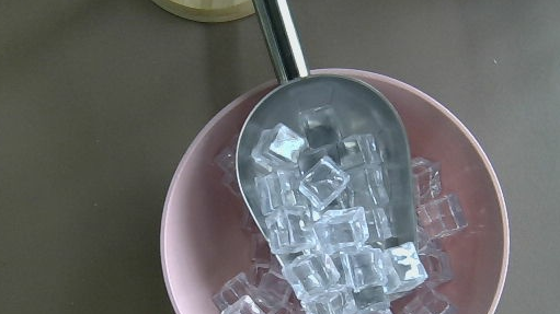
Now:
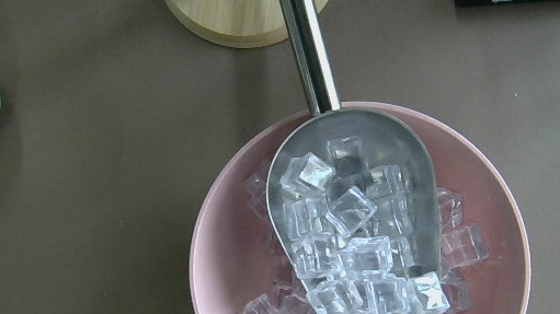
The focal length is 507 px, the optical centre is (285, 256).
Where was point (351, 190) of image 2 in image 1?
[322, 161]
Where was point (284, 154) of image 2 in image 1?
[254, 126]
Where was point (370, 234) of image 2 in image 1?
[346, 206]
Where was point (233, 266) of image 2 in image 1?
[210, 245]
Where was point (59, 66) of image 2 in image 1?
[26, 47]
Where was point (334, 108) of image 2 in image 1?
[302, 75]
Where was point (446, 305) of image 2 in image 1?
[424, 276]
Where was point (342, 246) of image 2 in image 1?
[316, 219]
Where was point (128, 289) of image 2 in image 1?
[106, 273]
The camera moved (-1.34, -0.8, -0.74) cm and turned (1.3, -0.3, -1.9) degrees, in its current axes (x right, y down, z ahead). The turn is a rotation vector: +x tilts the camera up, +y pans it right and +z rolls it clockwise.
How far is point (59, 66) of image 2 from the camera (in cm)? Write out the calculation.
Same point in image 1: (26, 47)
Lens distortion: small
Without the rotation = (26, 47) rotated by (-1.3, 0.3, 1.9) degrees = (38, 53)
Disparity in x = 38 - 59 = -21 px
Pixels from centre = 38 - 285 = -247 px
Depth = (focal length * move right - pixels from centre * move ahead) / disparity = (507 * (-1.34) - (-247) * (-0.74)) / (-21) = (-679.38 - 182.78) / (-21) = -862.16 / (-21) = 41.1 cm
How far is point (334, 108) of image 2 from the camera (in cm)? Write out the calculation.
Same point in image 1: (302, 75)
Lens distortion: small
Without the rotation = (302, 75) rotated by (-1.3, 0.3, 1.9) degrees = (310, 89)
Disparity in x = 310 - 334 = -24 px
Pixels from centre = 310 - 285 = 25 px
Depth = (focal length * move right - pixels from centre * move ahead) / disparity = (507 * (-1.34) - 25 * (-0.74)) / (-24) = (-679.38 - (-18.5)) / (-24) = -660.88 / (-24) = 27.5 cm
